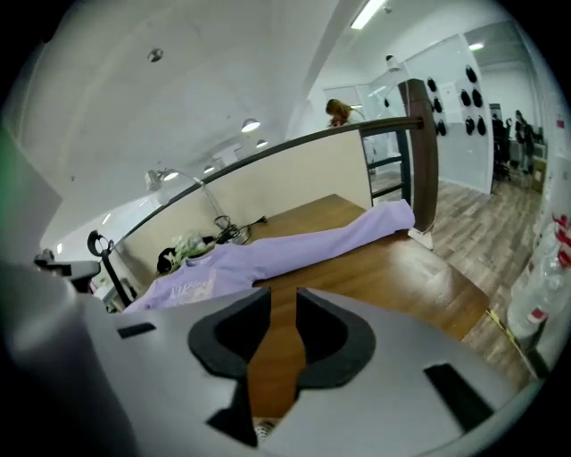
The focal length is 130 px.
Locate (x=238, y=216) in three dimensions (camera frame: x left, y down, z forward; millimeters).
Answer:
(212, -30, 602)

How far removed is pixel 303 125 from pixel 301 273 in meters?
4.094

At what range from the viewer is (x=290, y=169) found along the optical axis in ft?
1.773

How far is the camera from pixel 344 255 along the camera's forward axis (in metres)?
0.249

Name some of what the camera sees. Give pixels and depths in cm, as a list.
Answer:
- table [401, 269]: 16.9 cm

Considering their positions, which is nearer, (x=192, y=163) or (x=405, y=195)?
(x=405, y=195)

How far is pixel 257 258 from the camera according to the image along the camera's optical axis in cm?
34.4

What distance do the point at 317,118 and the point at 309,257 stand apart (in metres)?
3.317

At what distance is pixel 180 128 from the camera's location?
8.936ft

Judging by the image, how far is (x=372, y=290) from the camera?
0.544 feet

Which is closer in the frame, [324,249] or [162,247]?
[324,249]

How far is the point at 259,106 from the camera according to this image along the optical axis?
3.227 m

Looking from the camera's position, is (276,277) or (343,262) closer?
(343,262)

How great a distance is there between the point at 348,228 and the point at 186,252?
0.601 meters

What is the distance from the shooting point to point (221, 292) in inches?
10.50

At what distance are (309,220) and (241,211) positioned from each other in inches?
12.63

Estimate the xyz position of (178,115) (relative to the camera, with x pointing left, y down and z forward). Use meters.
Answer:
(2.658, -2.709, 2.300)

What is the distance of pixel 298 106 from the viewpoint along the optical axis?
2.705 m
